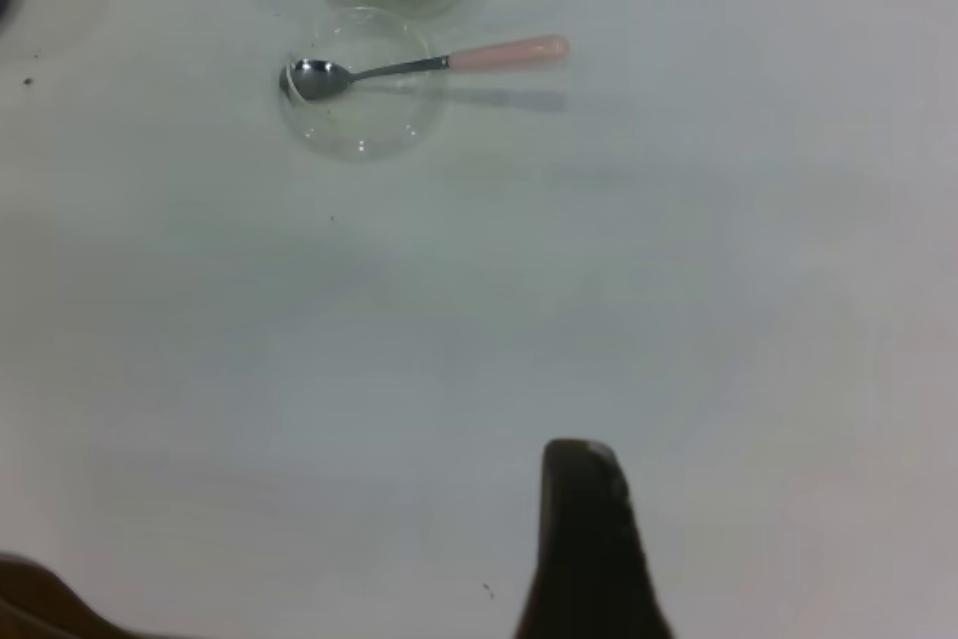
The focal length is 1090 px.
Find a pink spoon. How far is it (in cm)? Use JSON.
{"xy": [317, 79], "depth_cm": 56.7}
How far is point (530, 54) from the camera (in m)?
0.564
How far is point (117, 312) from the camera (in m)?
0.510
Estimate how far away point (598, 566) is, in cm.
9.6
